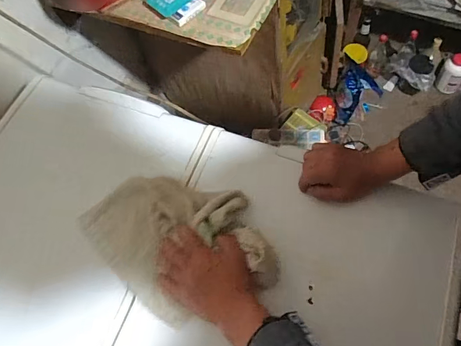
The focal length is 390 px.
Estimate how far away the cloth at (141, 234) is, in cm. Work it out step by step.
Opposite edges: (108, 267), (247, 197)
Real size ~ 23.2 cm
Size in the image = sqrt((247 - 108)**2 + (267 - 197)**2) = 156 px
Distance from the camera = focal length * real size / size in the image = 390 * 23.2 / 156 = 58.0 cm
